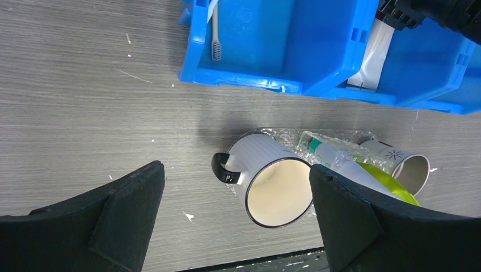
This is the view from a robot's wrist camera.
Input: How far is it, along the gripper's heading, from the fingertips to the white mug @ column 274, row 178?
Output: I'd say 100 millimeters.
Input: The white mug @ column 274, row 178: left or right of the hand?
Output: Looks like right.
